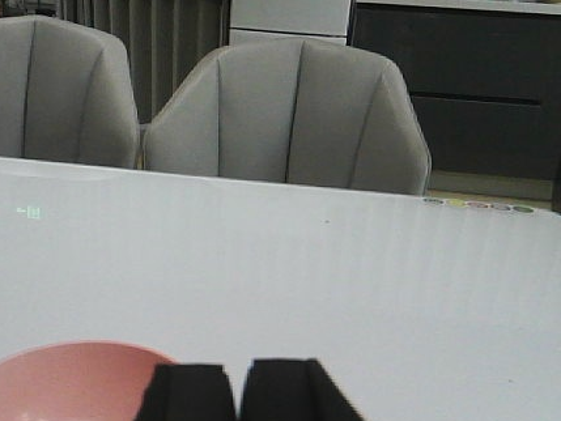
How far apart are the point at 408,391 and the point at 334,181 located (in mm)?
707

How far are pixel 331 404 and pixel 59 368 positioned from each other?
1.023 feet

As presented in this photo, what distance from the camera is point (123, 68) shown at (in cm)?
115.0

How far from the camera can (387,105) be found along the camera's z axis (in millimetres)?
1092

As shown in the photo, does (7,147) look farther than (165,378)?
Yes

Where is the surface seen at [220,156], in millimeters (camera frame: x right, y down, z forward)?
(-108, -98, 1157)

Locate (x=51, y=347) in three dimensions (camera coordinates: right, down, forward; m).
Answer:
(-0.134, 0.080, 0.367)

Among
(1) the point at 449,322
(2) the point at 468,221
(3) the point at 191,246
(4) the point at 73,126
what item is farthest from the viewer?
(4) the point at 73,126

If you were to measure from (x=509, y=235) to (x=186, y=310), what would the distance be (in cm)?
42.5

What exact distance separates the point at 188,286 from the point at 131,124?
57.0cm

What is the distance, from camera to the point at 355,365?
0.486 meters

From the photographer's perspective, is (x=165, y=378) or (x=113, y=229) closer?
(x=165, y=378)

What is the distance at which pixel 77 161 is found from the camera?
115.9cm

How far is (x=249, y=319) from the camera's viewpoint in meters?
0.534

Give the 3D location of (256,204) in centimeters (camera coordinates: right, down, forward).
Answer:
(-3.0, -0.7, 81.3)

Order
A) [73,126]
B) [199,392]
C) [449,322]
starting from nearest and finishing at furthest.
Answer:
[199,392]
[449,322]
[73,126]

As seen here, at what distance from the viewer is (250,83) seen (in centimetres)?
116.4

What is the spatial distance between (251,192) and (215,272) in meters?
0.257

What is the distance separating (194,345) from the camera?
0.489m

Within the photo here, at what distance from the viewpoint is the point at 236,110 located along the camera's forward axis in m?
1.156

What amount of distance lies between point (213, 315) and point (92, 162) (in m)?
0.680

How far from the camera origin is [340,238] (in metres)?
0.727
